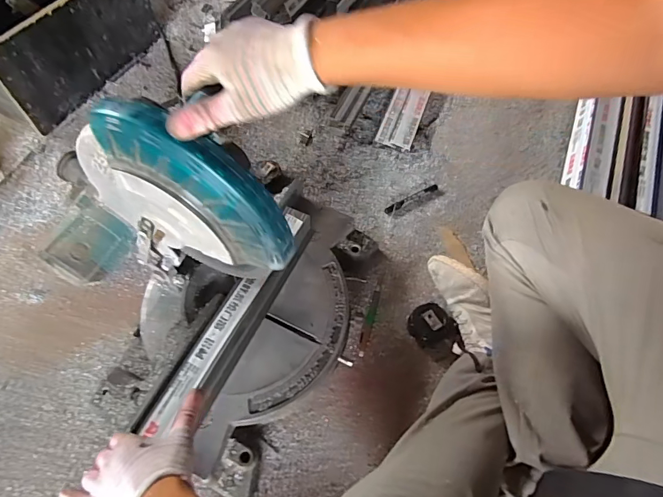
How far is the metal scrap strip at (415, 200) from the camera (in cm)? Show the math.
Opposite edges: (385, 214), (439, 188)
Physical size: about 12.3 cm
Size in pixels = sqrt((439 - 385)^2 + (214 - 188)^2) = 60 px
Focal length: about 430 px
Depth = focal length * physical size / size in pixels = 430 * 12.3 / 60 = 88.2 cm
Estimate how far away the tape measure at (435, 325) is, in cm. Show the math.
Opposite edges: (406, 326), (457, 326)
Physical size: about 8.7 cm
Size in pixels = 457 - 406 = 51 px
Depth = focal length * physical size / size in pixels = 430 * 8.7 / 51 = 73.4 cm
